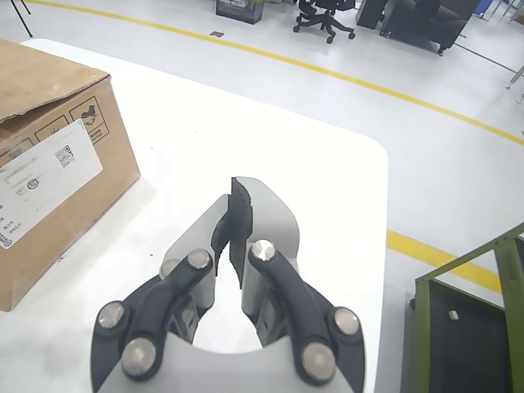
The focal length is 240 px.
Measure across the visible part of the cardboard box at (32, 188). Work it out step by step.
Real size ≈ 27.7 cm
Opposite edges: (32, 49), (32, 286)
Size in the image = 286 - 49 = 237 px
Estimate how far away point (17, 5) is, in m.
2.401
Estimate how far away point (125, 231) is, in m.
0.321
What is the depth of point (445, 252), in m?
1.067
